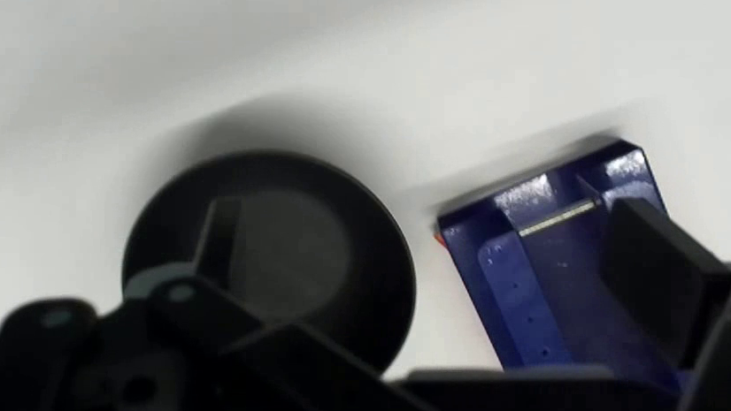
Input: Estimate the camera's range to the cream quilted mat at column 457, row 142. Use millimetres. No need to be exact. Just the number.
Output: Not in this picture.
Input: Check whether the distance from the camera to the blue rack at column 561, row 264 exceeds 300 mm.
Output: Yep.
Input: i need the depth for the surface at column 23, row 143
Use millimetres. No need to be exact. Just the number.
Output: 441
